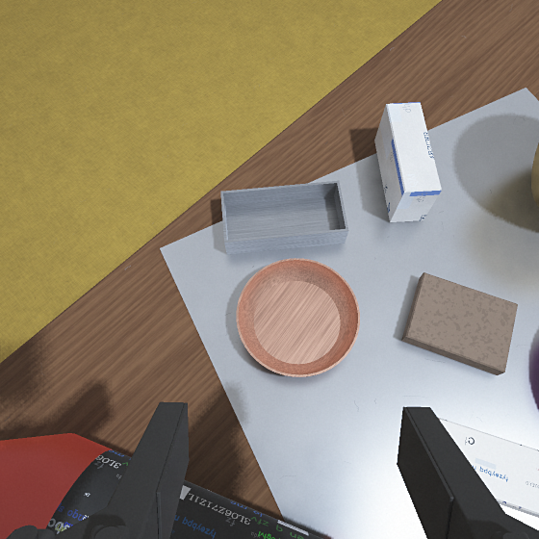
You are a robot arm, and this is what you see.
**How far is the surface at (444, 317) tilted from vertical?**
90°

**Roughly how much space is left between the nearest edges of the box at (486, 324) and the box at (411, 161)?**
1.6 inches

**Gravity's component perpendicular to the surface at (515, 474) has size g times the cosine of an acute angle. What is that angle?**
0°

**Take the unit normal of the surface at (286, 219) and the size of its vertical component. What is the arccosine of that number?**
0°

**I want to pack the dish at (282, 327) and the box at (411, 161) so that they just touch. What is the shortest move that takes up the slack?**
2.2 inches

